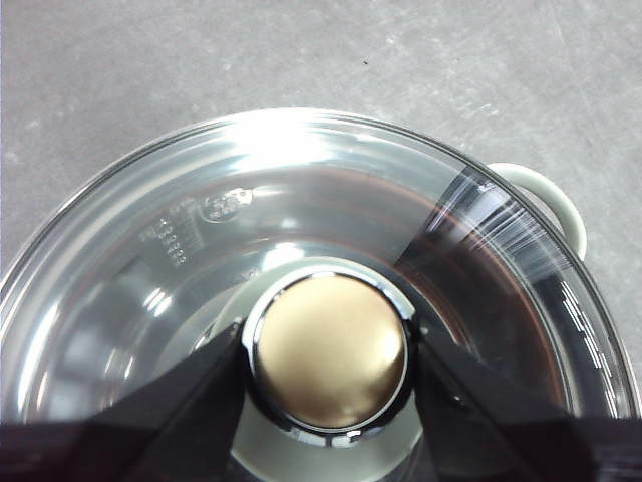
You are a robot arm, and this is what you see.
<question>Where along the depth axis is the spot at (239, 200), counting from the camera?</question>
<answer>about 22.2 cm</answer>
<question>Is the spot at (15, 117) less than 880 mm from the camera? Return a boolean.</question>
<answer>true</answer>
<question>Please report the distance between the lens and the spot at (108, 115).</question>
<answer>about 36.7 cm</answer>
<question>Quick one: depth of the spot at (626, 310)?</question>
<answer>about 34.9 cm</answer>
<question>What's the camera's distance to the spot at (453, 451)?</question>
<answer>about 11.6 cm</answer>
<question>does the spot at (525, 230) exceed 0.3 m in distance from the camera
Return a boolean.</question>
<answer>false</answer>
